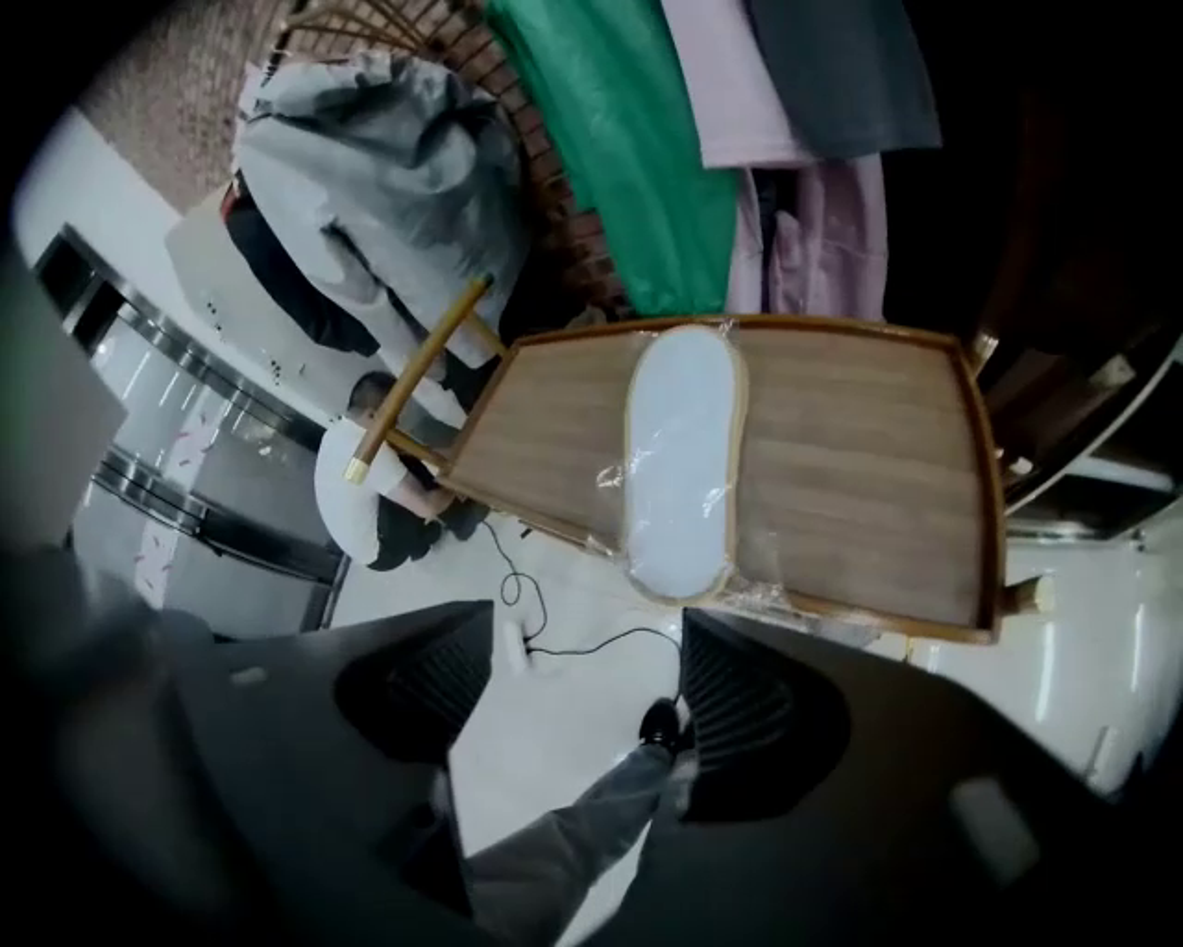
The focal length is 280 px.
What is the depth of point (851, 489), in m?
0.189
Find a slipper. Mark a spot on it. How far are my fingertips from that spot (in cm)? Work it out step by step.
Where the fingertips would meet: at (574, 602), depth: about 10.7 cm
Slipper: at (682, 454), depth: about 25.5 cm
Ahead = object depth - fingertip depth = 25.5 - 10.7 = 14.8 cm
Right of the fingertips: about 9.3 cm
Down from the fingertips: about -6.9 cm
Total distance = sqrt(ahead^2 + right^2 + down^2) = sqrt(14.8^2 + 9.3^2 + (-6.9)^2) = 18.8 cm
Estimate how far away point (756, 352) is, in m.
0.273
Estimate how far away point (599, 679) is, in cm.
77.5
